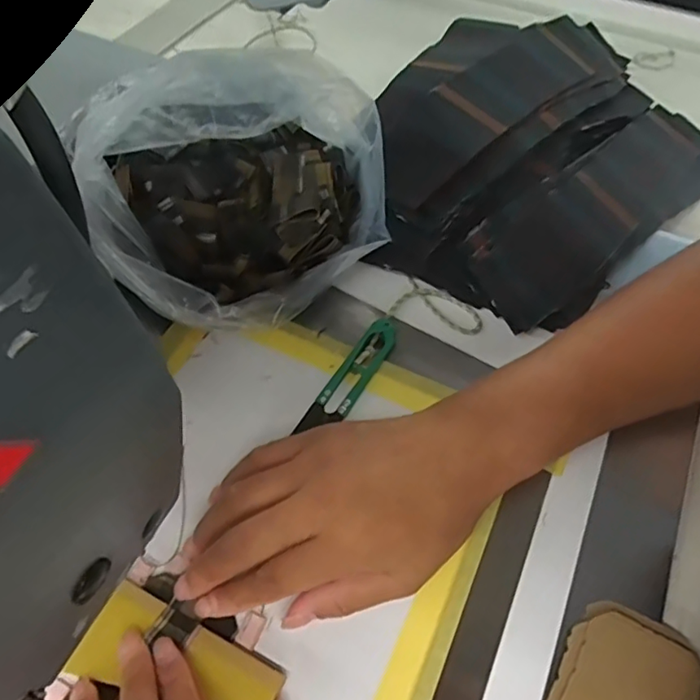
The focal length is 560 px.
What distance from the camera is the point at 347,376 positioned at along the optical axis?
1.137ft

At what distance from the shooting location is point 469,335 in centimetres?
36.3

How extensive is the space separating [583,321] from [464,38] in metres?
0.314

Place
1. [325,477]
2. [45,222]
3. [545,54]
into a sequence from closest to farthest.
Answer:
1. [45,222]
2. [325,477]
3. [545,54]

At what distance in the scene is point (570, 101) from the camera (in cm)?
41.7

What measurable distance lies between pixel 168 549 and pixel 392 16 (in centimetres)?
58.3

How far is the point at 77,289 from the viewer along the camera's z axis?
0.114 m

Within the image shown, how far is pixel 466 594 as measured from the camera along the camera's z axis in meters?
0.283

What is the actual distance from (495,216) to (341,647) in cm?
27.3

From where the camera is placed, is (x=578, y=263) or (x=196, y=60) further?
(x=578, y=263)

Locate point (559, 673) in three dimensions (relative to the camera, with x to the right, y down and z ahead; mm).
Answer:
(97, 150, 259)

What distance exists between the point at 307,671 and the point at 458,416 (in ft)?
0.467

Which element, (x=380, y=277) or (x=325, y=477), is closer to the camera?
(x=325, y=477)

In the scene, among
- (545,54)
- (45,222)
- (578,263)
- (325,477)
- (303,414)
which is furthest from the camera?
(545,54)

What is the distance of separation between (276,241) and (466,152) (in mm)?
137

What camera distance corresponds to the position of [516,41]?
44.2 cm

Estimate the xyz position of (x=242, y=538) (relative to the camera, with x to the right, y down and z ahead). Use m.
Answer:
(-0.049, 0.085, 0.252)

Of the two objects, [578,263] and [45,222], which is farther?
[578,263]

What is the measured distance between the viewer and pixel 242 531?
0.833 feet

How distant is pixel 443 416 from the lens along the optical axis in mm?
285

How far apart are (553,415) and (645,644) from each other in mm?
113

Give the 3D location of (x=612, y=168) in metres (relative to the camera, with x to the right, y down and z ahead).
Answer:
(0.193, -0.133, 0.411)

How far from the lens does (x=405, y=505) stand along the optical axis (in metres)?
0.261
